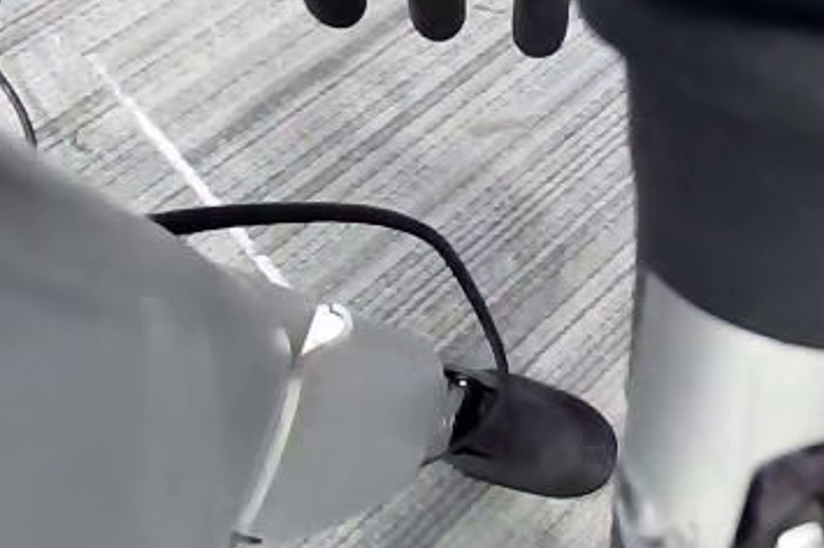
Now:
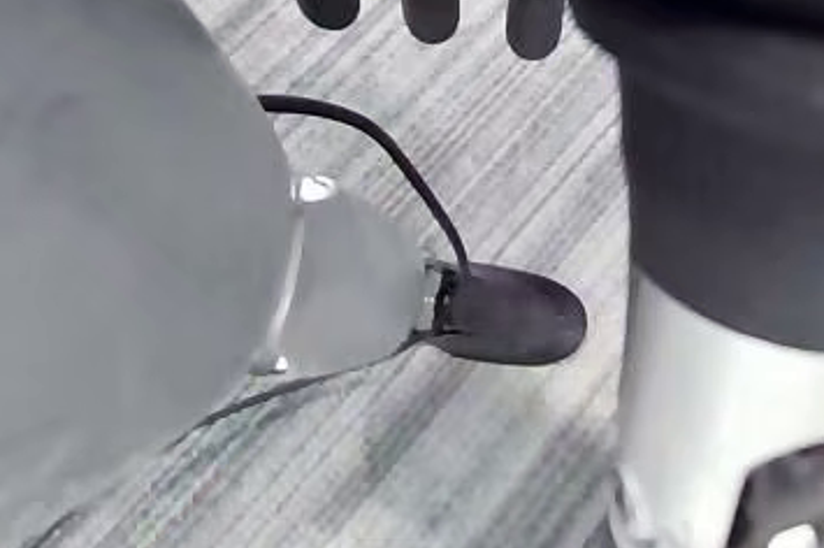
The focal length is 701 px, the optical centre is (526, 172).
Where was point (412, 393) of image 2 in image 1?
[417, 510]
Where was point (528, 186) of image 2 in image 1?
[568, 294]
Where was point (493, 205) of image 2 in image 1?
[529, 310]
